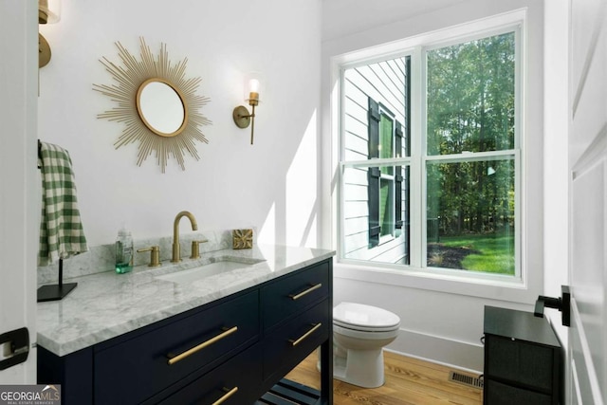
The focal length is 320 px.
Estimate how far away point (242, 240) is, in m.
1.954
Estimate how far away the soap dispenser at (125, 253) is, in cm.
132.9
